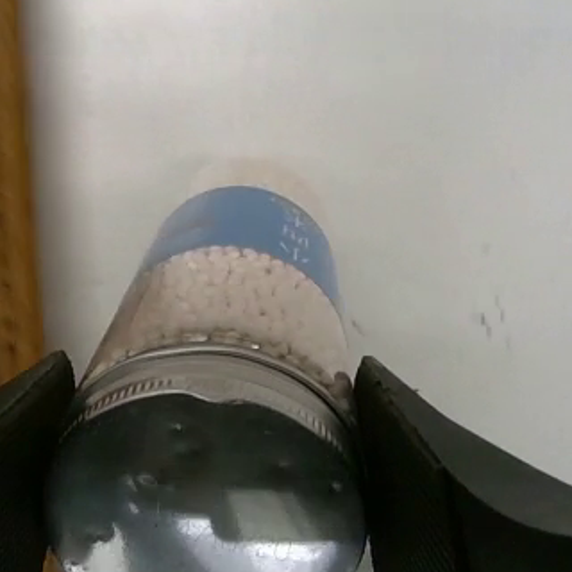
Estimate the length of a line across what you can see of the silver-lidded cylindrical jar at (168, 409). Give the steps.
True span ≈ 5.0 cm
Edges: (70, 419), (350, 392)
Apparent span = √((350 - 70)² + (419 - 392)²) = 281 px
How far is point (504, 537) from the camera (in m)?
0.064
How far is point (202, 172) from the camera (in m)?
0.338
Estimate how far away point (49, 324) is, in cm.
34.5
